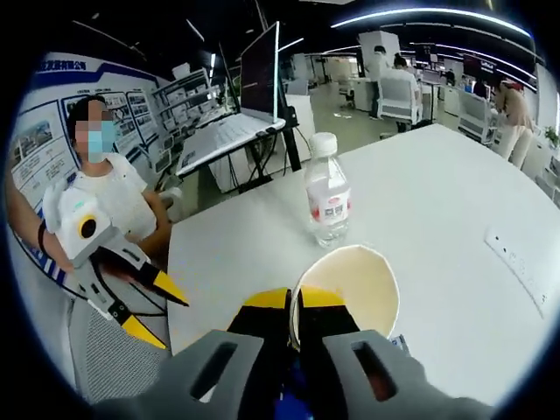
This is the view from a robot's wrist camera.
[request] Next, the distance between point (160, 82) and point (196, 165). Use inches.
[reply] About 188.6 inches apart.
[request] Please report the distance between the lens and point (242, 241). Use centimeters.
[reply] It's roughly 33.8 centimeters from the lens.
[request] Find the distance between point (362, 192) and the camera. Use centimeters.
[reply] The depth is 37.6 centimeters.
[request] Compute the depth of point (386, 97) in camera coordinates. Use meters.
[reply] The depth is 1.717 meters.
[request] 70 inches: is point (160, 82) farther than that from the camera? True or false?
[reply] True
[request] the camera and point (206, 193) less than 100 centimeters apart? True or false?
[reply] False
